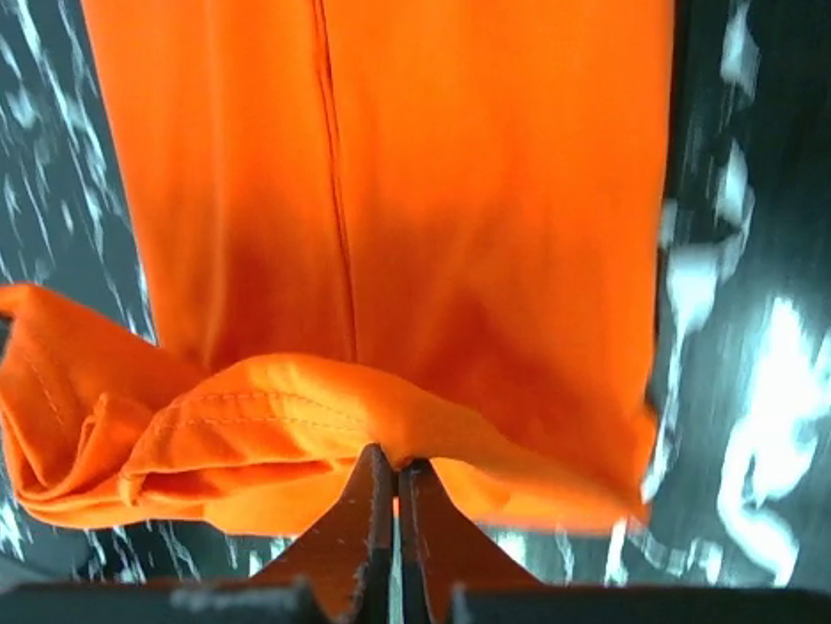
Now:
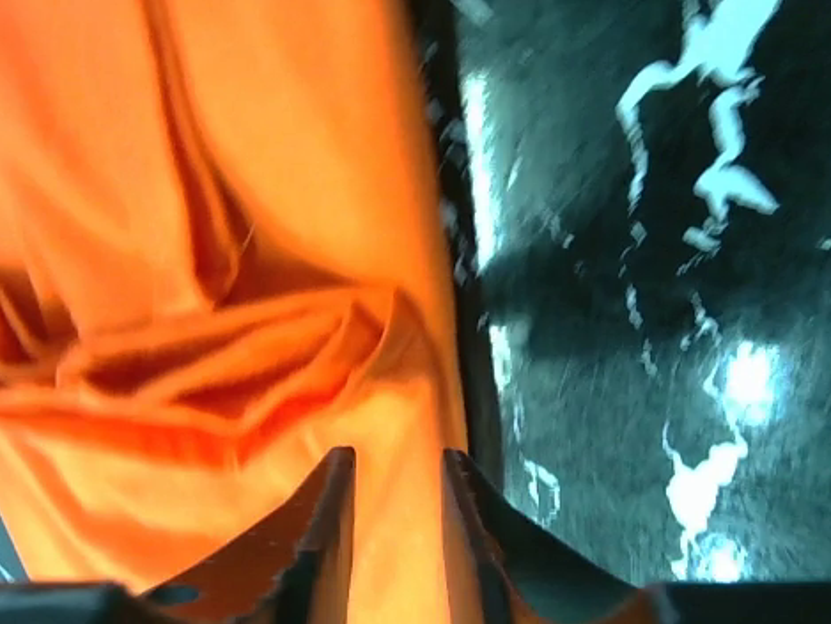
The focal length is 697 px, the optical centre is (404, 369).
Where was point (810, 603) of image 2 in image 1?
on the gripper
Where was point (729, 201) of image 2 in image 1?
out of view
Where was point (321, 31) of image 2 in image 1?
out of view
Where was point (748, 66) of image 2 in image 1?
out of view
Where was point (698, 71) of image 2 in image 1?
out of view
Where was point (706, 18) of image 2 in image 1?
out of view
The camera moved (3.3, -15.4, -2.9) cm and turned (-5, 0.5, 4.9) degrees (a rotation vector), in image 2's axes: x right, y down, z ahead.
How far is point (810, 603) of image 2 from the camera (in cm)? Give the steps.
Same point in image 1: it moves with the camera, so can't triangulate
Depth by eye ≈ 3.4 cm
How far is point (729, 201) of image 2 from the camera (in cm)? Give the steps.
Same point in image 1: out of view, so can't triangulate
Depth by eye ≈ 12.4 cm
